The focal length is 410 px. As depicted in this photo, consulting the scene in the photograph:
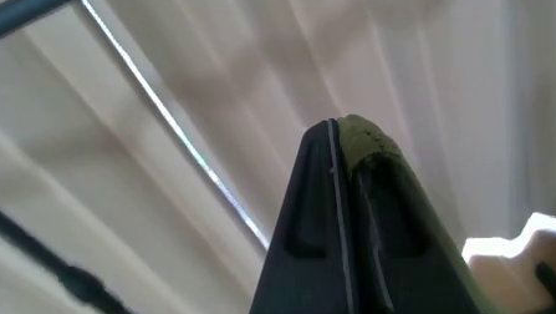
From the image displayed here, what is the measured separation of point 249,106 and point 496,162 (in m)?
0.58

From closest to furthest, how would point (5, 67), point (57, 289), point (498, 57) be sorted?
point (5, 67), point (498, 57), point (57, 289)

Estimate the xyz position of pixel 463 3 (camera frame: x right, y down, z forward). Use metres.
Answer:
(0.314, -0.261, 0.661)

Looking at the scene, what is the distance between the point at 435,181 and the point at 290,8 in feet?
1.68

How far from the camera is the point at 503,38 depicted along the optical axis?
0.70 m

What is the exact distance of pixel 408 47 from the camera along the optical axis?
2.288 ft

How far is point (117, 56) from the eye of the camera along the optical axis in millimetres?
612

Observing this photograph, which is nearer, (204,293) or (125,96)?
(125,96)

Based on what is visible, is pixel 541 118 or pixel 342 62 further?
pixel 541 118

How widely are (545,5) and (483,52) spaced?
129 mm

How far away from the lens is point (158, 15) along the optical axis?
0.61m

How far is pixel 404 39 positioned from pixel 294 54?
0.643ft

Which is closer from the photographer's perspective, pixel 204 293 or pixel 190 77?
pixel 190 77

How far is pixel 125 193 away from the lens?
772 mm

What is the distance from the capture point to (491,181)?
3.019ft

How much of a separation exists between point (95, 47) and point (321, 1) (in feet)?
1.12

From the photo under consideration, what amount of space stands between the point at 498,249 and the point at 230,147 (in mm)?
827

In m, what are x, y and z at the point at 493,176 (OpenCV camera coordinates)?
(0.502, 0.045, 0.908)

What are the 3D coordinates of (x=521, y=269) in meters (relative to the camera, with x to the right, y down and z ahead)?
(0.655, 0.303, 1.040)

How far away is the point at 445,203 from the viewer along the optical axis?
957 mm

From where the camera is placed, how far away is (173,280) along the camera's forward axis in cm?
89.0

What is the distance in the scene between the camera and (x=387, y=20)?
2.147ft

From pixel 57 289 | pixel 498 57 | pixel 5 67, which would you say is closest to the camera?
pixel 5 67
